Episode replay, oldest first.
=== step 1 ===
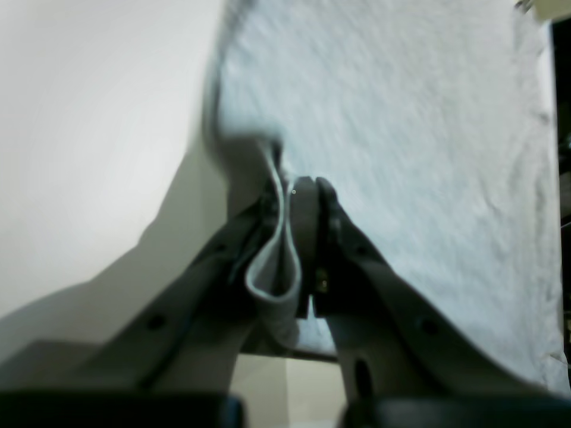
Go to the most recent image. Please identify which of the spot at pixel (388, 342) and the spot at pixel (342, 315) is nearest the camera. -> the spot at pixel (388, 342)
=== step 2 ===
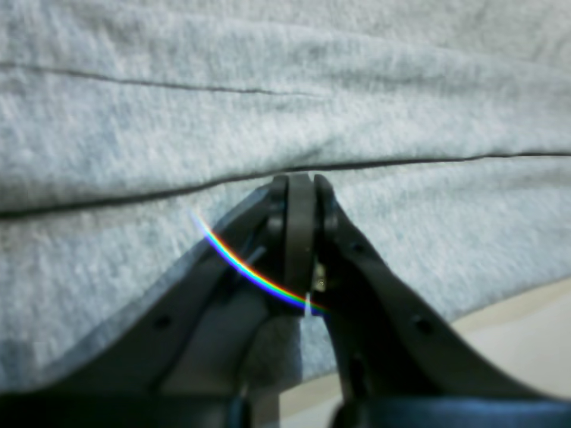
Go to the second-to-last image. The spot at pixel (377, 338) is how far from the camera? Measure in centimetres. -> 6.9 centimeters
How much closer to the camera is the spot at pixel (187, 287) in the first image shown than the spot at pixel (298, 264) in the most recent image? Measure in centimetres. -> 2.3 centimeters
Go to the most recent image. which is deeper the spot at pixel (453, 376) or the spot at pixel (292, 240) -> the spot at pixel (292, 240)
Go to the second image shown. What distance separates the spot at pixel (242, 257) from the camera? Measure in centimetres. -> 8.7 centimeters
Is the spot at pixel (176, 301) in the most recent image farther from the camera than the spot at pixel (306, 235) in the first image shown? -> no
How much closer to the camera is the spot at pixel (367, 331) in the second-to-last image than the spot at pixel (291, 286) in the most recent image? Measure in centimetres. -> 2.3 centimeters
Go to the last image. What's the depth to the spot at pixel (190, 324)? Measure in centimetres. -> 6.4 centimeters
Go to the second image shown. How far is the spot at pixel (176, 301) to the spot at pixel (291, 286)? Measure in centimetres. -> 3.7 centimeters
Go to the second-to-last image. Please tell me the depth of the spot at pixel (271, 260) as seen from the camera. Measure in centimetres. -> 9.4 centimeters
